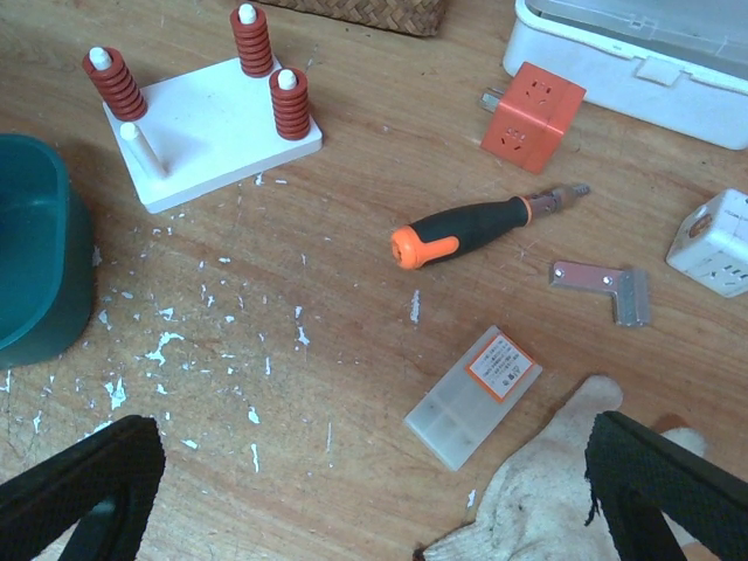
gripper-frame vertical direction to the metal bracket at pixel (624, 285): Down
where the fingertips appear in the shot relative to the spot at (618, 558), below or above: Above
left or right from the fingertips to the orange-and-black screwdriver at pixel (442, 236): Right
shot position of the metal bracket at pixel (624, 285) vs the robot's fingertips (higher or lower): Higher
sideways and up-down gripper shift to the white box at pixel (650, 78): Right 241 mm / up 51 mm
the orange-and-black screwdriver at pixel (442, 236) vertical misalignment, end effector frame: Down 53 mm
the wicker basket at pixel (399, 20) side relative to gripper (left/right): Right
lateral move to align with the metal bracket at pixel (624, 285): Right 199 mm
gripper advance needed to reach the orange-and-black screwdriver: 247 mm
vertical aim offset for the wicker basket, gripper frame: Up 99 mm
